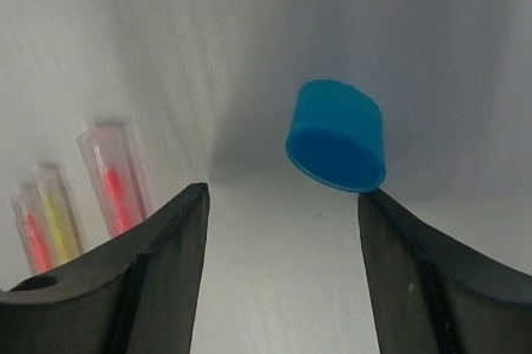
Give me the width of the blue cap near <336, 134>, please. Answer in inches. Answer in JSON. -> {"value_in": 1.0}
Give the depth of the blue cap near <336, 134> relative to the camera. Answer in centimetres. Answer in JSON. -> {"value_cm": 11.9}
